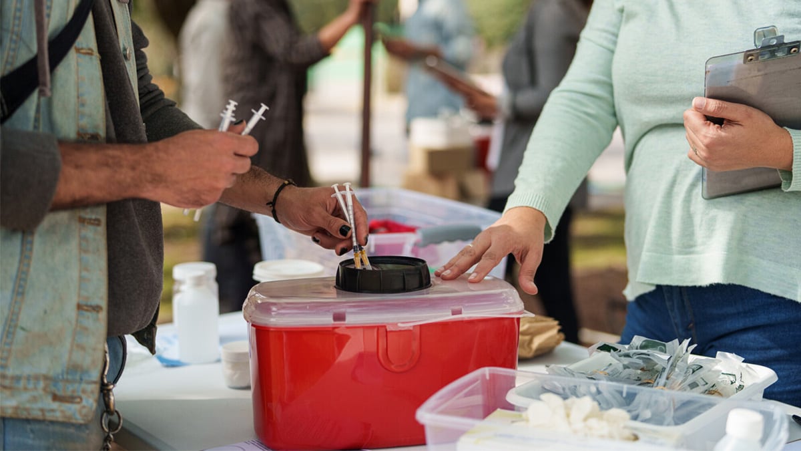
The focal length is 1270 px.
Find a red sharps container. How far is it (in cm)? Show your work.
Position in the image: (368, 350)
Edge pixels: (253, 386), (522, 304)
Apparent span = √((522 - 253)² + (386 - 304)²) = 281 px
Actual span ≈ 29.1 cm
Distance from the camera = focal length · actual span / apparent span = 1270 · 29.1 / 281 = 131.5 cm
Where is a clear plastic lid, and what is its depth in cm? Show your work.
Position in the image: (377, 307)
Edge pixels: (243, 307), (521, 302)
Apparent span = √((521 - 243)² + (307 - 302)²) = 278 px
Actual span ≈ 28.8 cm
Distance from the camera = focal length · actual span / apparent span = 1270 · 28.8 / 278 = 131.6 cm
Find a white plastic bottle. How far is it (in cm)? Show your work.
Position in the image: (197, 321)
Edge pixels: (195, 271), (199, 363)
Apparent span = √((199 - 195)² + (363 - 271)²) = 92 px
Actual span ≈ 12.3 cm
Distance from the camera = focal length · actual span / apparent span = 1270 · 12.3 / 92 = 169.8 cm
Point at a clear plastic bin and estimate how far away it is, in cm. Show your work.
Position in the image: (649, 428)
Edge pixels: (419, 409), (784, 422)
Apparent span = √((784 - 419)² + (422 - 409)²) = 365 px
Actual span ≈ 33.8 cm
Distance from the camera = focal length · actual span / apparent span = 1270 · 33.8 / 365 = 117.6 cm
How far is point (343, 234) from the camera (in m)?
1.457
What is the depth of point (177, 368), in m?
1.684
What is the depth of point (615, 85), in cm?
159.7
